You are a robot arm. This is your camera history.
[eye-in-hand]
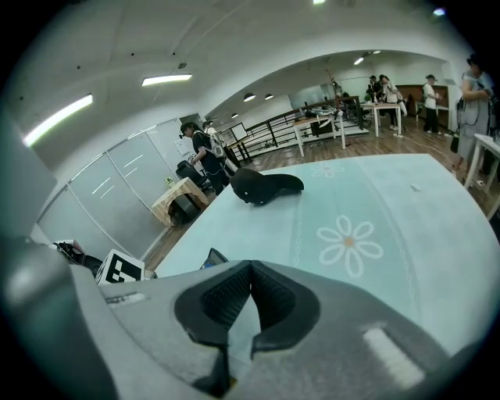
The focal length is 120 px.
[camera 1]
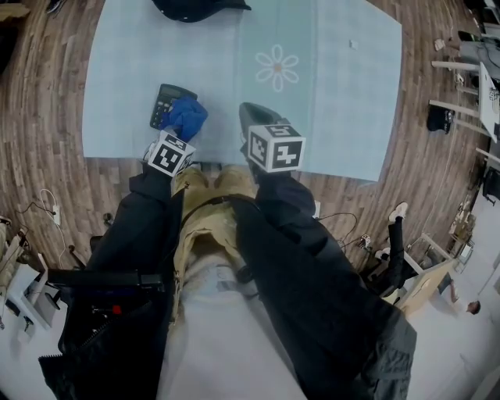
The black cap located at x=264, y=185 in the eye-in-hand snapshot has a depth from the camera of 14.7 in.
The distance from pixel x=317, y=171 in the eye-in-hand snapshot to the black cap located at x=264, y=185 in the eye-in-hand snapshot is 11.6 in.
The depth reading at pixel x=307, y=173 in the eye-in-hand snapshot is 20.0 in.
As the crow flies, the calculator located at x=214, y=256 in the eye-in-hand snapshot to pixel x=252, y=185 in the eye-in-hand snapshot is 9.7 in.
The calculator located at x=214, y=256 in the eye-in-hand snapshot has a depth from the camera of 12.0 in.
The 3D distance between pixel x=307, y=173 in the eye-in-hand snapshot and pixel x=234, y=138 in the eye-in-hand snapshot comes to 131.9 in.
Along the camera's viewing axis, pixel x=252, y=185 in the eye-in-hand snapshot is 15.0 in out.
